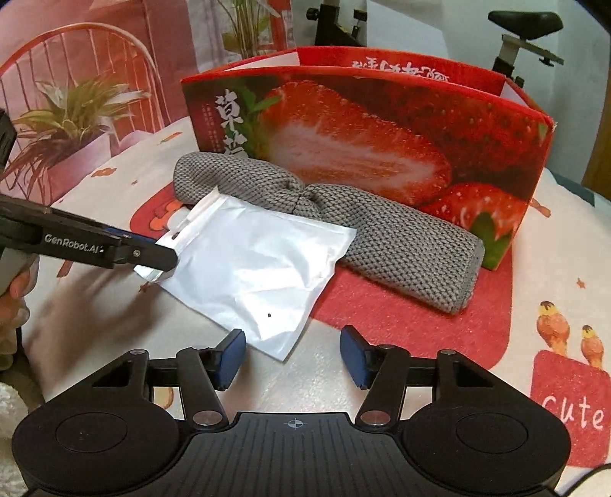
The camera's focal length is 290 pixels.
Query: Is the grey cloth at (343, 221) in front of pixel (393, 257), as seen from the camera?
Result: No
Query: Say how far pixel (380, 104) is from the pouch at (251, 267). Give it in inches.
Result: Approx. 5.5 inches
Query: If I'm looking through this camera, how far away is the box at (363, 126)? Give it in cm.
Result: Approx. 16.9 centimeters
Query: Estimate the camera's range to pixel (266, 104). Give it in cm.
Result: Approx. 19.5 centimeters
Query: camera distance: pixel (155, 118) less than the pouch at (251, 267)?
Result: No
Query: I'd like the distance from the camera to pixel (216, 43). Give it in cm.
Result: Approx. 51.4 centimeters
